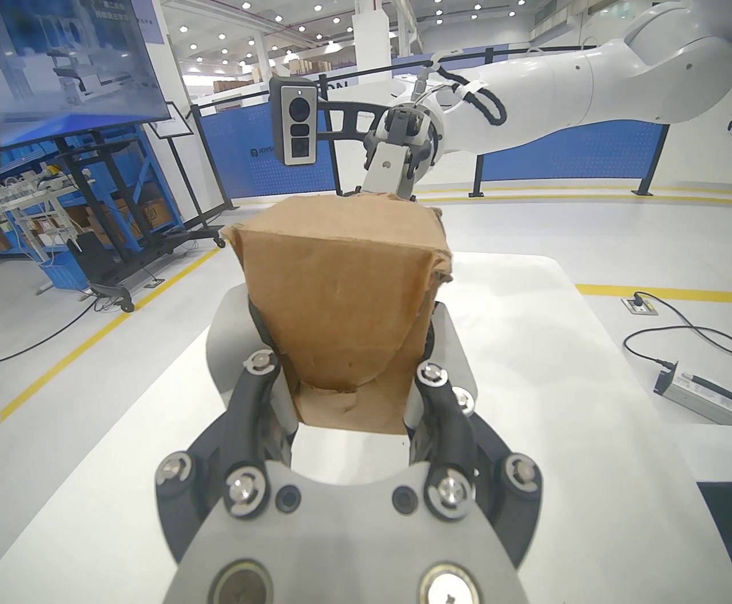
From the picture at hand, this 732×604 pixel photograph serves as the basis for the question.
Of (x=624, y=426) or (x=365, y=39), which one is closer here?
(x=624, y=426)

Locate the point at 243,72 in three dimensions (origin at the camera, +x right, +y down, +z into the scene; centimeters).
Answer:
(-183.3, -406.8, 451.5)

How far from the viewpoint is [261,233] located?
0.08m

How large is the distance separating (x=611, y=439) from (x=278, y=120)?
0.42 metres

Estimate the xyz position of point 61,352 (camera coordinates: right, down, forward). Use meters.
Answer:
(-1.660, 0.259, 1.465)

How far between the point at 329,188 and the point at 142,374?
249.8 centimetres

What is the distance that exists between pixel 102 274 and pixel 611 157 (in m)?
4.12

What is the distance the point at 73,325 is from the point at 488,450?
245.8 cm

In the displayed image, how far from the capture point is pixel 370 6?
3624mm

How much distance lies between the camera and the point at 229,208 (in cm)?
345.6

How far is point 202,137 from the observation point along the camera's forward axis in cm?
297.4

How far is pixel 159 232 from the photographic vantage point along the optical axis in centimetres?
255.2

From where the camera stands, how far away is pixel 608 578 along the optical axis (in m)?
0.16

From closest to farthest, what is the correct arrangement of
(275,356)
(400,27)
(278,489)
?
(278,489) < (275,356) < (400,27)

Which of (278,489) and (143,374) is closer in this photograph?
(278,489)

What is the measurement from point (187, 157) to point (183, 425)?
3412 mm

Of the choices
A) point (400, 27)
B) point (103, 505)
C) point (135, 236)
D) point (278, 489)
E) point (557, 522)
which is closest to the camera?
point (278, 489)

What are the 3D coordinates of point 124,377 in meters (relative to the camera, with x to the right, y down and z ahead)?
(-1.056, 0.331, 1.235)

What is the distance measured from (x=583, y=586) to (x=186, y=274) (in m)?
2.42

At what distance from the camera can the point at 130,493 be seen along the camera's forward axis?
24.4cm

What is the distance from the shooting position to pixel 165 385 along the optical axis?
355mm

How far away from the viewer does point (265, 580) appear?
0.148ft

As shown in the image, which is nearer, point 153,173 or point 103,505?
point 103,505
